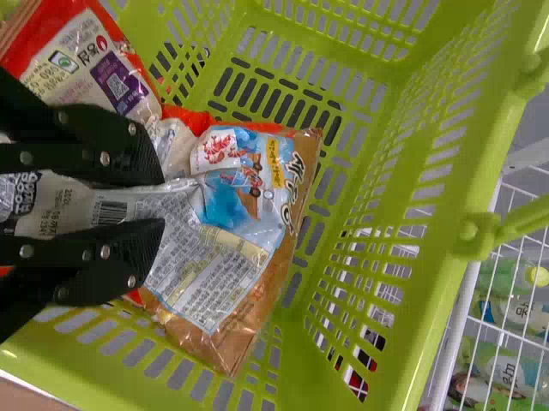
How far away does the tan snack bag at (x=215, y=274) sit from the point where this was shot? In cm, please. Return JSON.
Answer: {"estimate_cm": 18.3}
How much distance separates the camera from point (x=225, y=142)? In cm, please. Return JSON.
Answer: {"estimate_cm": 19.4}
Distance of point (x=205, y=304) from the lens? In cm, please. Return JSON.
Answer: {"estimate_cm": 18.3}
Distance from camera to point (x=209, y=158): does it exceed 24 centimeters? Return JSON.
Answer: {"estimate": false}
